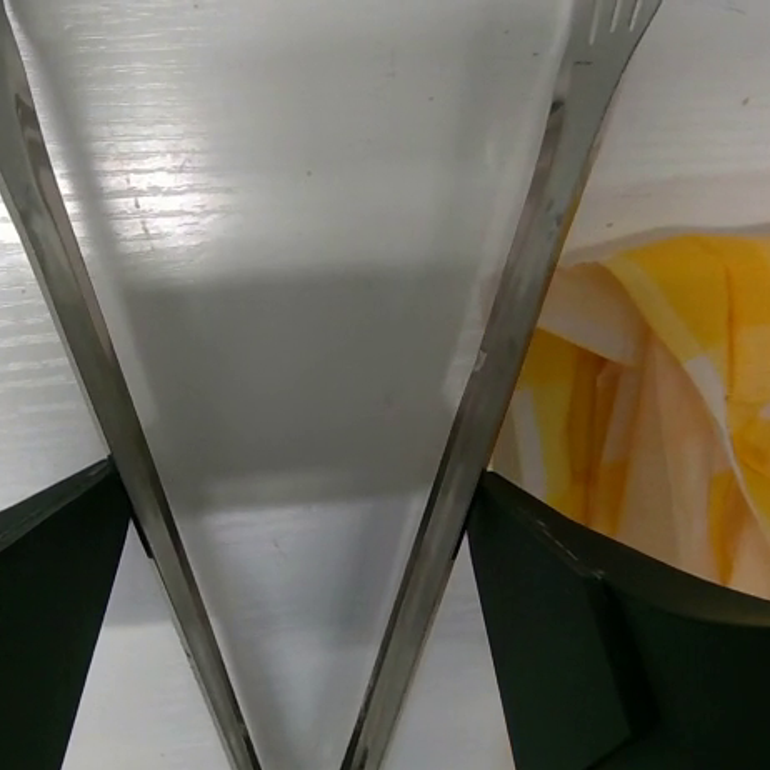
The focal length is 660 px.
Prompt: If the fork near (607,29) gets towed away from the middle of the image, which side goes first, right or left?
Response: Right.

Prompt: Suppose the image is cut down the middle and the two halves trade places. Would the part of the yellow checked cloth near (680,417) then sit in the left-hand half?
Response: Yes.

Prompt: If this picture were projected onto a translucent screen, which side would the fork near (607,29) be on for someone watching from behind it: left or right?
Response: Left.

